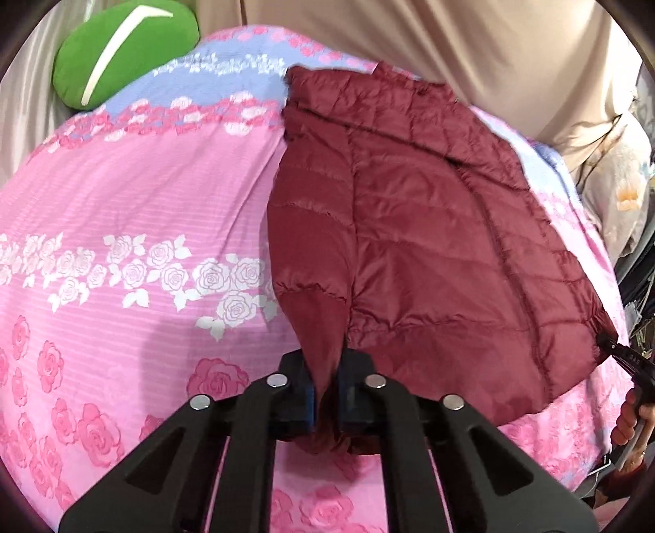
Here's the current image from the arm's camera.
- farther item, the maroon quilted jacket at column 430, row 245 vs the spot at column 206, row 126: the spot at column 206, row 126
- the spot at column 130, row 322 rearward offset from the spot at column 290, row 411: 6.8 cm
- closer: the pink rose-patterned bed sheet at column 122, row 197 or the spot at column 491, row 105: the pink rose-patterned bed sheet at column 122, row 197
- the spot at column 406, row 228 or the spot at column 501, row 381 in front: the spot at column 501, row 381
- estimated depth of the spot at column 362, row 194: 21.4 cm
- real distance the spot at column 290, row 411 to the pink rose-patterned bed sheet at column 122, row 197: 26.5 cm
